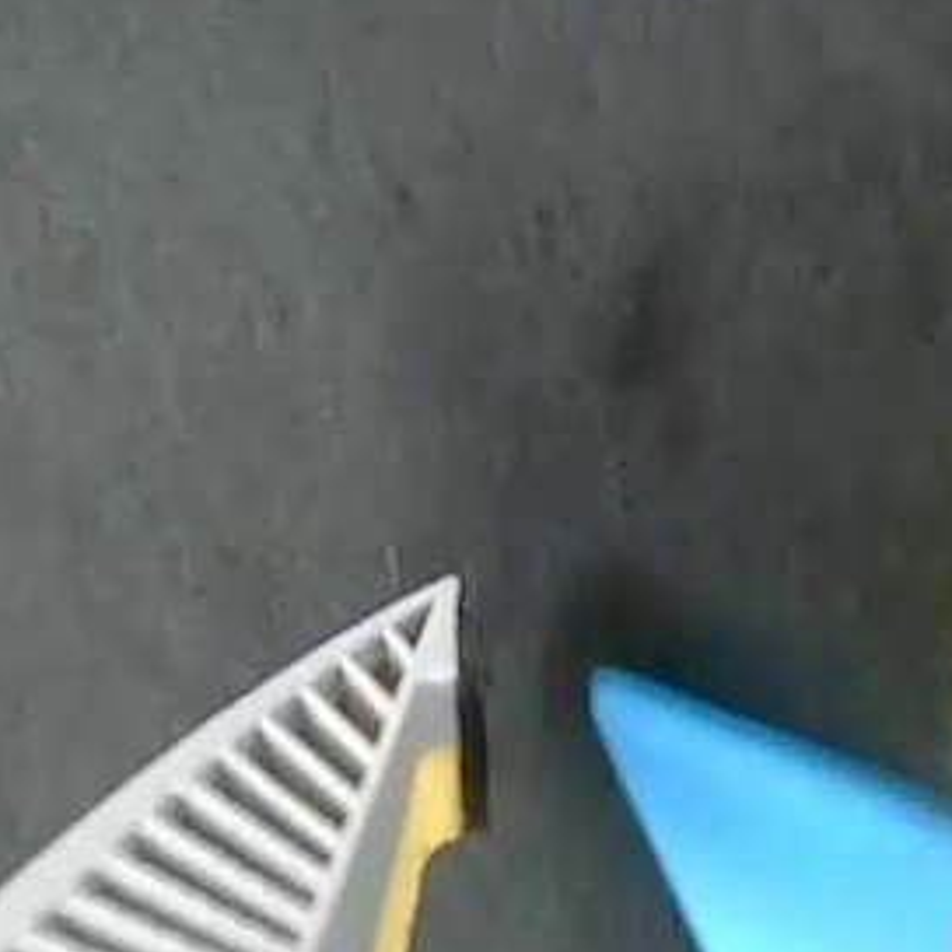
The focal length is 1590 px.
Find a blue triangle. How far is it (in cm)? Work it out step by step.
Position in the image: (827, 897)
Endpoints: (681, 914), (933, 799)
Size in the image = √((933 − 681)² + (914 − 799)²) = 277 px
Physical size ≈ 2.0 cm
Depth = focal length × physical size / size in the image = 1590 × 2.0 / 277 = 11.5 cm
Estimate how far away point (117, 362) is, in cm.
12.9
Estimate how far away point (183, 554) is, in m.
0.13
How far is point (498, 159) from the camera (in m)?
0.12
